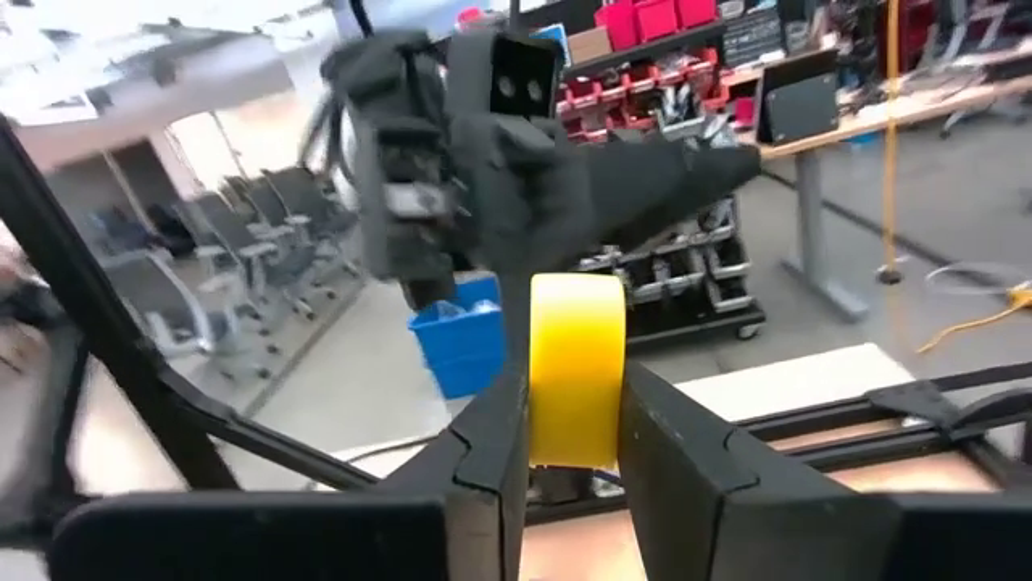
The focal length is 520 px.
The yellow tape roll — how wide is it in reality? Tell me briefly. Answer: Probably around 1.7cm.
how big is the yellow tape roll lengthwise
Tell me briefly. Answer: Somewhere around 3.7cm.
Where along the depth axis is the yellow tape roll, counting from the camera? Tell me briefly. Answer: Estimated at 9.6cm.
